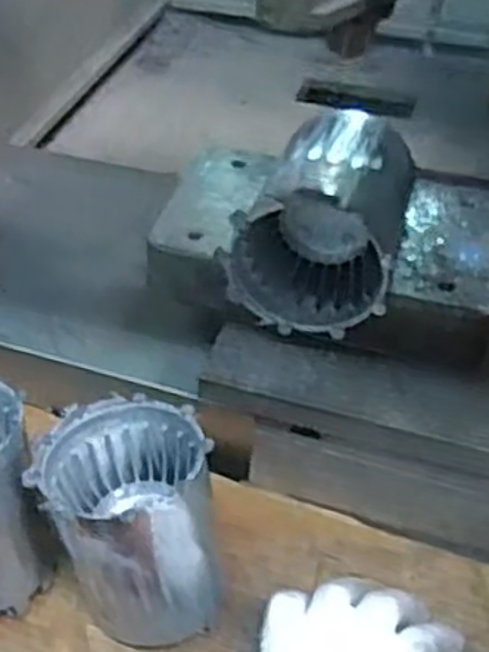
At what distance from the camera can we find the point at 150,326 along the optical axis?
0.660 meters

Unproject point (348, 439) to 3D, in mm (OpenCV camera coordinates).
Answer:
(61, 70, 553)

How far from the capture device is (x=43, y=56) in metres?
0.973

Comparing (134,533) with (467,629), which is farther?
(467,629)

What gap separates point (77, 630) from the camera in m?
0.512

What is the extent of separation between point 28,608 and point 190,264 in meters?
0.239

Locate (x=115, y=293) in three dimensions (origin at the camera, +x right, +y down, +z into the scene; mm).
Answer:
(-101, -25, 681)

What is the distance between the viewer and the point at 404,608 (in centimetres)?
50.4

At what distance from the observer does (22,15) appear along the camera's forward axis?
0.887 metres

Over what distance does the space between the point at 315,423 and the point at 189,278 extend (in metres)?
0.124

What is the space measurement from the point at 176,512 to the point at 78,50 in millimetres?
761

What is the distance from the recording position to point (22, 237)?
2.336 feet

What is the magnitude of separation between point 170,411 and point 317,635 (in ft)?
0.484

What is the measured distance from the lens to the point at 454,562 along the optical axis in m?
0.569

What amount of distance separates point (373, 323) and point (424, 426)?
67 millimetres

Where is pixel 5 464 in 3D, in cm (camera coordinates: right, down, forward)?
(-13.2, 7.6, 47.1)

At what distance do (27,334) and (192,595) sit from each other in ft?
0.801

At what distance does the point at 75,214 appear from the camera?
736mm

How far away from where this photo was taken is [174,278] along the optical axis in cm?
58.9
